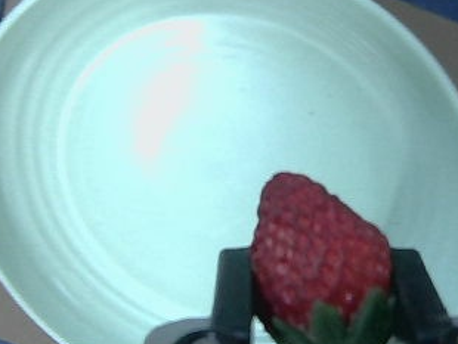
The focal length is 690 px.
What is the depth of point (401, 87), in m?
0.235
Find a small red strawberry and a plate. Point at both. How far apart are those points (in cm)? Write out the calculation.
Small red strawberry: at (321, 260), depth ≈ 13.4 cm
Plate: at (173, 73), depth ≈ 25.2 cm
Offset in the image plane ≈ 6.4 cm
Depth offset = 25.2 − 13.4 = 11.8 cm
Distance = √(offset in the image plane² + depth offset²) = √(6.4² + 11.8²) = 13.4 cm
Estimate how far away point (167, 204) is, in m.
0.278
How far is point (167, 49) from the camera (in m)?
0.248
